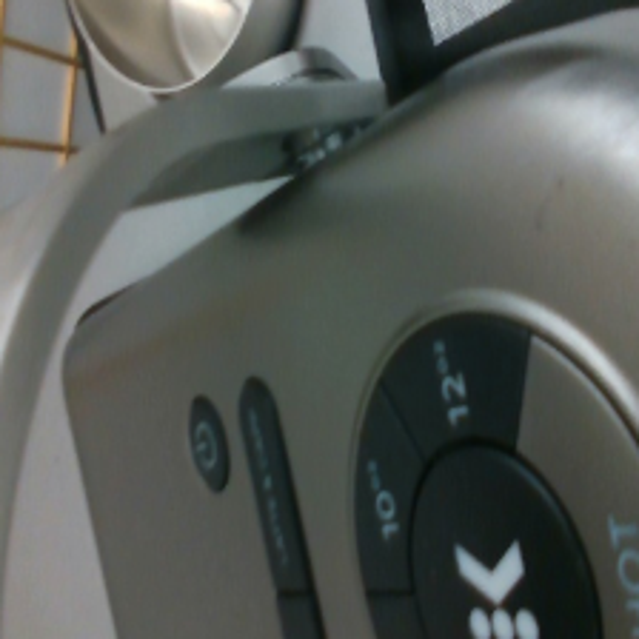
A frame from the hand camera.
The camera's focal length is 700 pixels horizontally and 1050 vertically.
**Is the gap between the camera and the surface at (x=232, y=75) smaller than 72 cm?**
Yes

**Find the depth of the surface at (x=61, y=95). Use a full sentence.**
The camera is separated from the surface at (x=61, y=95) by 81.0 cm.

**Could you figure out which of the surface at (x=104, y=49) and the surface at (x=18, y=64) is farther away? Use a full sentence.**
Comparing the surface at (x=104, y=49) with the surface at (x=18, y=64), the object at greater depth is the surface at (x=18, y=64).

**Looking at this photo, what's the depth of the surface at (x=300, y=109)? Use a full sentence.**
The photo places the surface at (x=300, y=109) at a depth of 14.0 cm.

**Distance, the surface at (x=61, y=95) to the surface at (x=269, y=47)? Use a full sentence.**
Going straight from the surface at (x=61, y=95) to the surface at (x=269, y=47) covers 56.7 cm.

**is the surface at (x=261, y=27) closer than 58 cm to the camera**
Yes

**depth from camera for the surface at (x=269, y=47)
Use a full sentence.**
The surface at (x=269, y=47) is at a depth of 32.4 cm.

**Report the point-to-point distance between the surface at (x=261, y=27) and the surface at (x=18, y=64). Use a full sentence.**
The segment joining the surface at (x=261, y=27) and the surface at (x=18, y=64) has a length of 57.7 cm.

